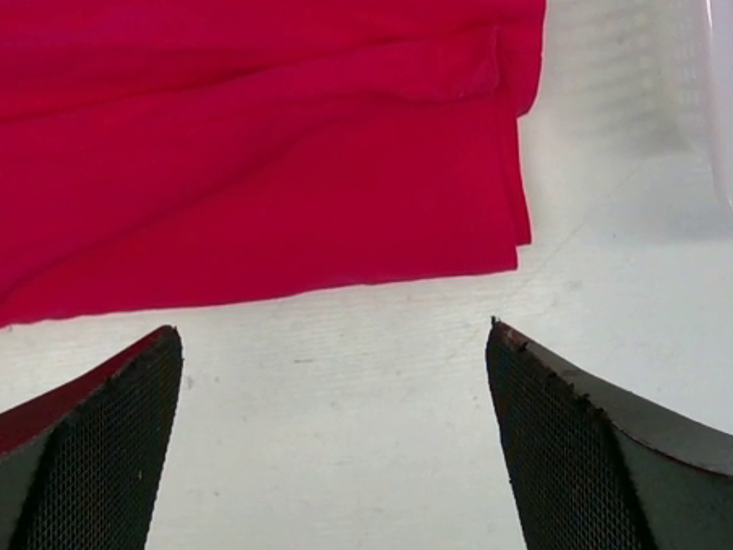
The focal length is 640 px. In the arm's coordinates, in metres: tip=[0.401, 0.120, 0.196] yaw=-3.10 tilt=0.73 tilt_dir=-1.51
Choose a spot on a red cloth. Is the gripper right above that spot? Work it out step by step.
Red cloth: pixel (253, 101)
Going straight down, the gripper lands at: (345, 236)
Error right in the picture: about -0.043 m
Error up in the picture: about 0.065 m
Picture right, in the arm's axes = (cos(yaw), sin(yaw)) = (cos(-3.10), sin(-3.10)) = (-0.999, -0.042)
Picture up, in the arm's axes = (-sin(yaw), cos(yaw)) = (0.042, -0.999)
Move = error right * picture right + error up * picture up = -0.043 * (-0.999, -0.042) + 0.065 * (0.042, -0.999) = (0.046, -0.063) m
New position = tip + move = (0.401, 0.120) + (0.046, -0.063) = (0.447, 0.057) m
Distance to move = sqrt(0.046^2 + (-0.063)^2) = 0.078 m
Lined up (within 0.02 m)? 0.078 >= 0.02, so no
